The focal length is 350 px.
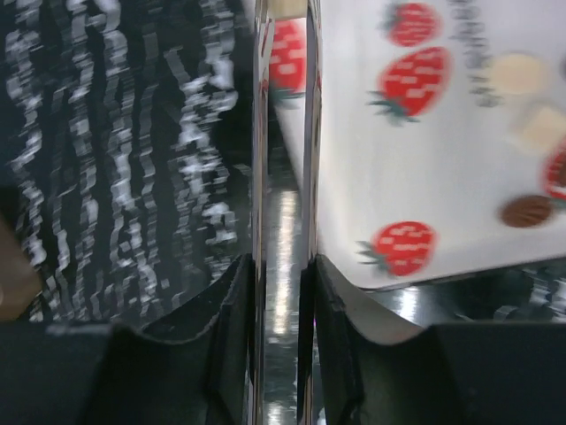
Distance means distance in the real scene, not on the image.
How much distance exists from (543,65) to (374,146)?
12.7 centimetres

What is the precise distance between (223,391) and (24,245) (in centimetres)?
54.7

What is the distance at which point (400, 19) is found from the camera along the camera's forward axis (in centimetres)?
27.1

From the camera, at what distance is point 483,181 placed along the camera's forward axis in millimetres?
267

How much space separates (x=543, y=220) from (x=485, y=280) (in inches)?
2.46

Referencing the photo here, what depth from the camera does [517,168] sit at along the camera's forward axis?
0.841 feet

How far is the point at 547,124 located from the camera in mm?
245

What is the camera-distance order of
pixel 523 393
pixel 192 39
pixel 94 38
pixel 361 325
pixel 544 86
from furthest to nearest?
1. pixel 94 38
2. pixel 192 39
3. pixel 544 86
4. pixel 361 325
5. pixel 523 393

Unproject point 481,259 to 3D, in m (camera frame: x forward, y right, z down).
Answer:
(0.271, 0.154, 0.034)

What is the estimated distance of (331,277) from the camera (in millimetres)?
111

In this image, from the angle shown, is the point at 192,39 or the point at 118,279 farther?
the point at 118,279

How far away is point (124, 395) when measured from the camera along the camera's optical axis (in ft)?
0.121

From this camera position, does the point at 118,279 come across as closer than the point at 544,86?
No

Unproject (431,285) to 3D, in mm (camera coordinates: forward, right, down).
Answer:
(297, 124, 59)

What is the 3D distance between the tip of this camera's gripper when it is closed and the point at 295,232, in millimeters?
183

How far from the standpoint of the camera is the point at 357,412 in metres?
0.064

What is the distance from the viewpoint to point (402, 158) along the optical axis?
0.286 m

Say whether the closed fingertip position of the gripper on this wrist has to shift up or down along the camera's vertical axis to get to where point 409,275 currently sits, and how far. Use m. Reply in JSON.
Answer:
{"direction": "down", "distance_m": 0.031}

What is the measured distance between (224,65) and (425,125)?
0.196m

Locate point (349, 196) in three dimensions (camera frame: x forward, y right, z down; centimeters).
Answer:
(30.5, 5.6, -1.8)

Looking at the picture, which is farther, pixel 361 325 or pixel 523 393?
pixel 361 325

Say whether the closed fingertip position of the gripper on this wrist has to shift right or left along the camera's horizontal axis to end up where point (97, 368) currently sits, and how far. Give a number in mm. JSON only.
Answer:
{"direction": "left", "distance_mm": 16}

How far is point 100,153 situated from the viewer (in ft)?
1.339

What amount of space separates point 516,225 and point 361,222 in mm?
118

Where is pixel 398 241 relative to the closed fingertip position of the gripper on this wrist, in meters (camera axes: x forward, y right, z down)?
(0.147, 0.098, 0.002)

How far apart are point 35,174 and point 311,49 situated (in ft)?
1.306

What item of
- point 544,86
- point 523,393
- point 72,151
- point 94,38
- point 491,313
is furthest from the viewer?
point 72,151
